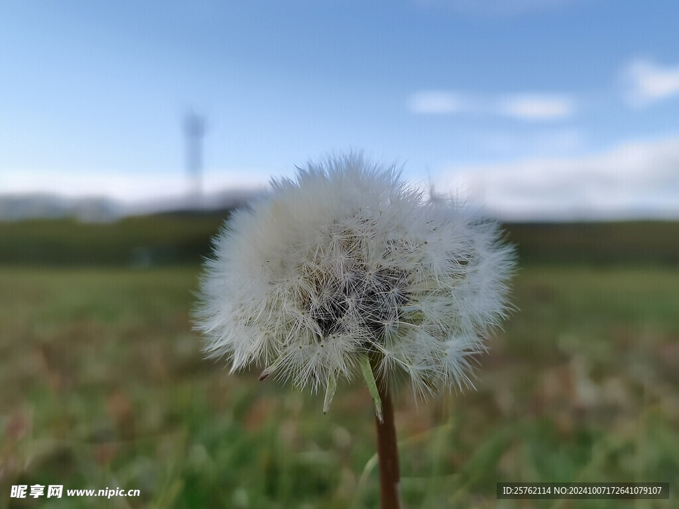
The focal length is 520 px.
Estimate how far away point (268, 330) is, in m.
0.073
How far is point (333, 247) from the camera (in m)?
0.070
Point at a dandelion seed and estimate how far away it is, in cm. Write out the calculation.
Location: (353, 280)
Edges: (203, 280), (508, 277)
Apparent size = √((508 - 203)² + (280 - 277)²) = 305 px
True size ≈ 4.3 cm
Depth = focal length · true size / apparent size = 520 · 4.3 / 305 = 7.3 cm
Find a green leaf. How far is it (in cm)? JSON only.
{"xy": [371, 386], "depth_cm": 6.2}
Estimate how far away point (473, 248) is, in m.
0.080
